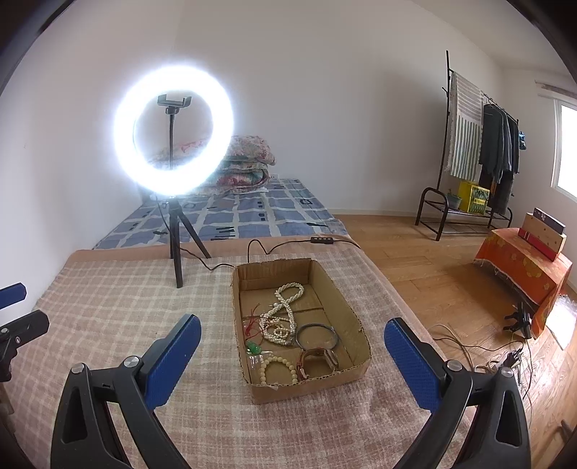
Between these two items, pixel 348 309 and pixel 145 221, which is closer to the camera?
pixel 348 309

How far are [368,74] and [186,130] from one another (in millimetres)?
1505

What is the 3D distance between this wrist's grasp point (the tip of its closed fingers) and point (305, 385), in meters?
0.156

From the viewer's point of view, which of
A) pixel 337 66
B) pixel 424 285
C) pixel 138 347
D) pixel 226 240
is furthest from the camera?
pixel 337 66

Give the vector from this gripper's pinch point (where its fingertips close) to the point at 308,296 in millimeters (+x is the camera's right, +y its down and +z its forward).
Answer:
(36, 55, 311)

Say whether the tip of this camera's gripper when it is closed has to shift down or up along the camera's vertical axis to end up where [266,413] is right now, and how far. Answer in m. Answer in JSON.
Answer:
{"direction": "down", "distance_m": 0.176}

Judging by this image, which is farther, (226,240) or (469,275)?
(469,275)

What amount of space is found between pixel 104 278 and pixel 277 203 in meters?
0.819

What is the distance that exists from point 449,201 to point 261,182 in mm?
1578

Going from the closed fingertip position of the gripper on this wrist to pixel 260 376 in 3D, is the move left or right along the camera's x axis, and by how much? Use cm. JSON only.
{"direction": "left", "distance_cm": 4.4}

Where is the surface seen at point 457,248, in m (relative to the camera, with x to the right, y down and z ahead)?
(1.365, -0.025, 1.449)

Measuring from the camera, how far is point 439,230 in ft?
4.921

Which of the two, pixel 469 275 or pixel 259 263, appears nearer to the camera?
pixel 259 263

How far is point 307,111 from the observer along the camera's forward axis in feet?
4.700

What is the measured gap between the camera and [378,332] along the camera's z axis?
1.180ft

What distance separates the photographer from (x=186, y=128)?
1.332 meters

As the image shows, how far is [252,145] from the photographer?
1.049 m

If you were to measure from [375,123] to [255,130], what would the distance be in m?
0.983

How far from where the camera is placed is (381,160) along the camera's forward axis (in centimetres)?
169.3

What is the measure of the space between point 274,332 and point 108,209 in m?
0.934

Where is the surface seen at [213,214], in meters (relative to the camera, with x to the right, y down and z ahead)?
(-0.331, -0.155, 0.905)

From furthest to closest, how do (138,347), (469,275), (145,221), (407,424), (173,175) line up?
(469,275) > (145,221) > (173,175) > (138,347) > (407,424)

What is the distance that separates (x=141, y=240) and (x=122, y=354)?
503mm

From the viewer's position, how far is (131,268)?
0.490 metres

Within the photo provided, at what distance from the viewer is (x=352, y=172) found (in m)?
1.720

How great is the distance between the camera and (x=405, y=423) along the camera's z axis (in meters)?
0.204

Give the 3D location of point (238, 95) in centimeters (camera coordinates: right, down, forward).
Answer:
(-37.8, -113.4, 130.3)
